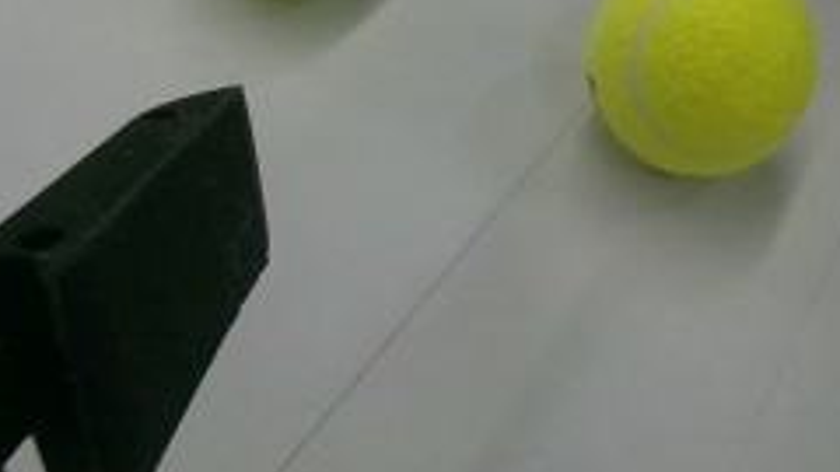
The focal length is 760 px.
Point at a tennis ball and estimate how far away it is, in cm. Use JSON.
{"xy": [701, 64], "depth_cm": 19.6}
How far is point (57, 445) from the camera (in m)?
0.068
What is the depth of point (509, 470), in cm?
18.4
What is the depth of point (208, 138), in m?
0.085
